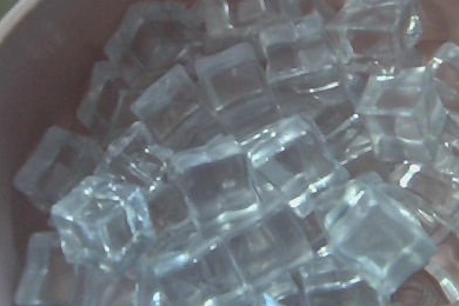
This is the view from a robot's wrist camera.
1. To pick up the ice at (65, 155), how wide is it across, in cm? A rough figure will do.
2 centimetres.
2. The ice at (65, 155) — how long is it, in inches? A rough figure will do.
1 inch.
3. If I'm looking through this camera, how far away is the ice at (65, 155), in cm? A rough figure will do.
18 centimetres.
